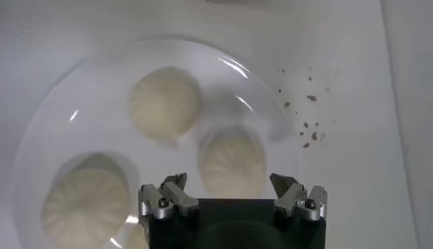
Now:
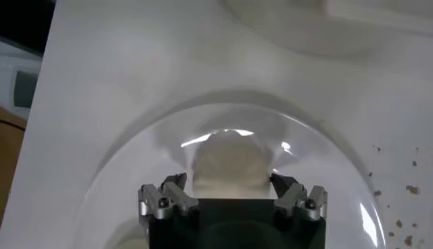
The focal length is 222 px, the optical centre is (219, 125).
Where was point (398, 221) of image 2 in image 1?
[305, 123]
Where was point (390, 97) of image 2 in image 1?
[285, 31]
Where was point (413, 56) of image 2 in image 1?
out of view
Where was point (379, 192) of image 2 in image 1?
[288, 103]
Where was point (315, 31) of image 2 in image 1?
out of view
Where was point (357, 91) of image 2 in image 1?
[259, 28]
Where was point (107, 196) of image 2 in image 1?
[48, 138]
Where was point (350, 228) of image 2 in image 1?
[269, 133]
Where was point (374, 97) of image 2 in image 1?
[273, 32]
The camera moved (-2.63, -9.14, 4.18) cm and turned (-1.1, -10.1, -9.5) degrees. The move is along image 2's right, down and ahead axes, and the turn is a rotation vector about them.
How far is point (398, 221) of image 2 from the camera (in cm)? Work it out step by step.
In image 1: (305, 123)
Lens distortion: small
Corrected for the turn = (305, 123) rotated by (1.1, 10.1, 9.5) degrees = (353, 137)
Shift in y = 137 - 221 = -84 px
Pixels from centre = 137 - 125 = 12 px
Depth = (focal length × move down - pixels from centre × move ahead) / shift = (222 × (-9.14) - 12 × 4.18) / (-84) = (-2029.08 - 50.16) / (-84) = -2079.24 / (-84) = 24.8 cm
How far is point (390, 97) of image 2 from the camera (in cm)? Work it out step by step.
In image 1: (285, 31)
Lens distortion: small
Corrected for the turn = (285, 31) rotated by (1.1, 10.1, 9.5) degrees = (348, 35)
Shift in y = 35 - 97 = -62 px
Pixels from centre = 35 - 125 = -90 px
Depth = (focal length × move down - pixels from centre × move ahead) / shift = (222 × (-9.14) - (-90) × 4.18) / (-62) = (-2029.08 - (-376.2)) / (-62) = -1652.88 / (-62) = 26.7 cm
